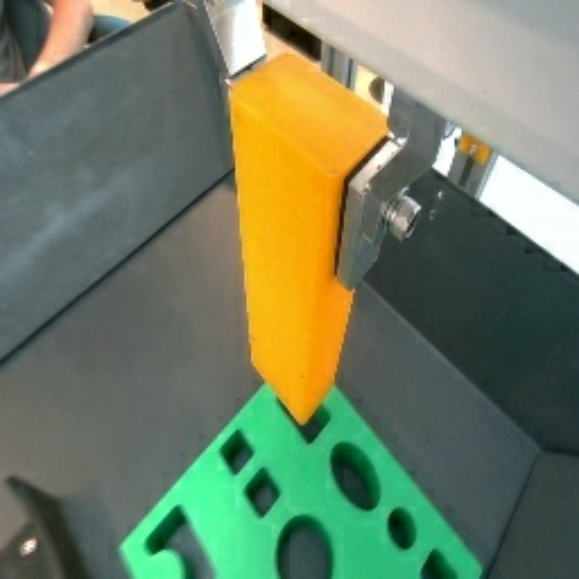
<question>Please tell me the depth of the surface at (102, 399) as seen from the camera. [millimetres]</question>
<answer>432 mm</answer>
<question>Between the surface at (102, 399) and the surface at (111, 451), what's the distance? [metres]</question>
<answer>0.053 m</answer>
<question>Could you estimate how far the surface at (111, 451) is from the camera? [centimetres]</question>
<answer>40.4 cm</answer>
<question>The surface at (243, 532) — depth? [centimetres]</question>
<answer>32.3 cm</answer>
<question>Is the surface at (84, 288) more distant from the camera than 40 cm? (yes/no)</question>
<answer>yes</answer>
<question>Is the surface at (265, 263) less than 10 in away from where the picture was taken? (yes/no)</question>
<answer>yes</answer>
